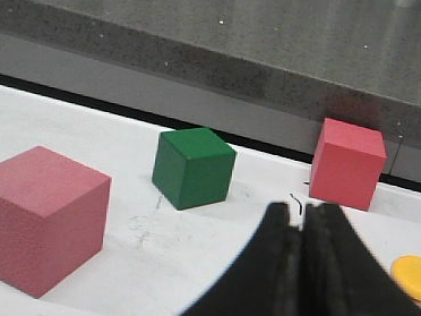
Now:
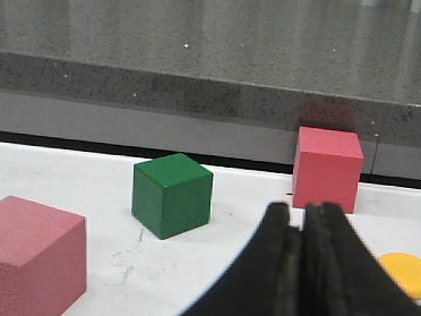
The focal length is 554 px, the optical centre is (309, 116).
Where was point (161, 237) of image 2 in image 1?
[178, 207]
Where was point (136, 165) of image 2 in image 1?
[162, 134]
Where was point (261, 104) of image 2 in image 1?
[291, 90]
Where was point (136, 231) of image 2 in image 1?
[154, 198]
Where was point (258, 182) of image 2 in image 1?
[278, 168]
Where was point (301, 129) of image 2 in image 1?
[326, 120]
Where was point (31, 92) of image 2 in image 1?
[65, 47]
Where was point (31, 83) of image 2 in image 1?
[67, 38]
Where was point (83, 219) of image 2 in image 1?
[108, 179]
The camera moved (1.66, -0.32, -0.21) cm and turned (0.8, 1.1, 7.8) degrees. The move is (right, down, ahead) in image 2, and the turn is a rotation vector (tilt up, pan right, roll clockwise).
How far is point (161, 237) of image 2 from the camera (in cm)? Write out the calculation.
In image 1: (178, 207)
Lens distortion: small
Without the rotation = (178, 207) rotated by (-0.8, -1.1, -7.8) degrees = (181, 233)
Shift in x = 181 - 161 = 20 px
Pixels from centre = 181 - 309 = -128 px
Depth = (focal length * move right - pixels from centre * move ahead) / shift = (554 * 1.66 - (-128) * (-0.21)) / 20 = (919.64 - 26.88) / 20 = 892.76 / 20 = 44.6 cm
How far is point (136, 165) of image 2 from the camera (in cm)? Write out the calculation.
In image 1: (162, 134)
Lens distortion: small
Without the rotation = (162, 134) rotated by (-0.8, -1.1, -7.8) degrees = (155, 162)
Shift in x = 155 - 136 = 19 px
Pixels from centre = 155 - 309 = -154 px
Depth = (focal length * move right - pixels from centre * move ahead) / shift = (554 * 1.66 - (-154) * (-0.21)) / 19 = (919.64 - 32.34) / 19 = 887.3 / 19 = 46.7 cm
